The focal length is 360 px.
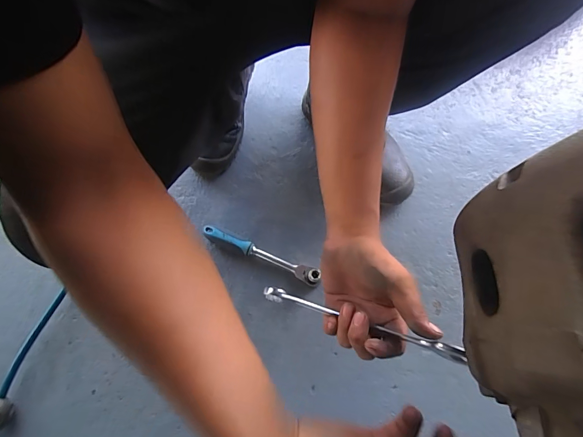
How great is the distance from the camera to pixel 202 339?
236 millimetres

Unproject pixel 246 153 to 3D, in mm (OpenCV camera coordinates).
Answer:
(-94, -138, 753)

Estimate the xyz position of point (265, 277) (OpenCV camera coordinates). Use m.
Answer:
(-0.048, 0.109, 0.662)

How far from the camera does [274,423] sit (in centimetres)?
23.6

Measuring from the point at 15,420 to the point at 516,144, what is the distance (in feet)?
3.480

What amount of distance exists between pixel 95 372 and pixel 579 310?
711 mm

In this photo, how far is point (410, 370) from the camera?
63.0 centimetres

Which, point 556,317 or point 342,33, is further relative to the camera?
point 342,33

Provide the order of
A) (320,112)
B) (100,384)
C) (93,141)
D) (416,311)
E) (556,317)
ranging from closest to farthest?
(556,317), (93,141), (416,311), (320,112), (100,384)

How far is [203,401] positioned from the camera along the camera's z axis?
22.1 centimetres

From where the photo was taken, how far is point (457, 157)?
2.417 ft

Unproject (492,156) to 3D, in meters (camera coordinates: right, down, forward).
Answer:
(0.412, -0.128, 0.728)

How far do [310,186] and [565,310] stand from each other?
0.597 m

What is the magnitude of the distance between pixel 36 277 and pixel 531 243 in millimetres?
768

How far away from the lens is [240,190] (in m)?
0.725

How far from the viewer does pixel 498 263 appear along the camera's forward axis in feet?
0.579

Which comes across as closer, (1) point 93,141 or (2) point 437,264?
(1) point 93,141

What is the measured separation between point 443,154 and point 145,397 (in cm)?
72.9

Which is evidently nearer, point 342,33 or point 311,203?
point 342,33

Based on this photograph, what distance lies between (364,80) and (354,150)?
0.069 metres

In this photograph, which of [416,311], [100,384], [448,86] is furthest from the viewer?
[100,384]

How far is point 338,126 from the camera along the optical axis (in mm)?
369

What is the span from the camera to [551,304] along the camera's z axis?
14.4cm
